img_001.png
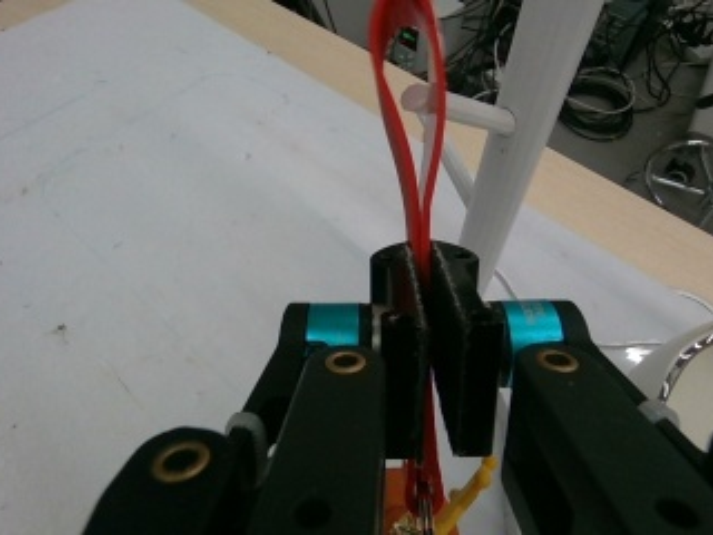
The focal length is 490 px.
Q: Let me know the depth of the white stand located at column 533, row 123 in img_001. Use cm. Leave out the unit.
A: 14.7
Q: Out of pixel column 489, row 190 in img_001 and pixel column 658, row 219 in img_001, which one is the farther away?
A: pixel column 658, row 219 in img_001
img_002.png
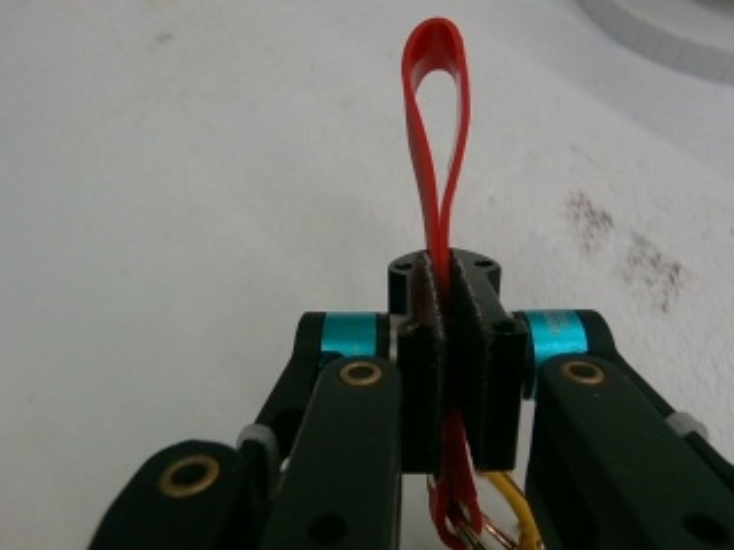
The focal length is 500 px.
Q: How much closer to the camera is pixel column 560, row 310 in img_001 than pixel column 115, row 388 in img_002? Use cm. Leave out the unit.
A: 8.5
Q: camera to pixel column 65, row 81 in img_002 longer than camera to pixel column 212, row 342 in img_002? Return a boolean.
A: true
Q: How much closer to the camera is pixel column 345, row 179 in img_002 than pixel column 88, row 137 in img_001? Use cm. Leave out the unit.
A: 14.1
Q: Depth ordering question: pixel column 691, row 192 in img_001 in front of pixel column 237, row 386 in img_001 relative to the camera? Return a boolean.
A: false
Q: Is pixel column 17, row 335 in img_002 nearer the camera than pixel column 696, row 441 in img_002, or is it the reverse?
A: pixel column 696, row 441 in img_002
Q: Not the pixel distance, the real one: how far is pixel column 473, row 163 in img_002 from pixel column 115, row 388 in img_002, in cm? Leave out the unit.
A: 15.5
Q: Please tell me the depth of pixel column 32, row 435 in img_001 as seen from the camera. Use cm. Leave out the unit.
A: 22.9
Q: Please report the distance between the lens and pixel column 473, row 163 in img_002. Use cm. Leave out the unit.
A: 20.0
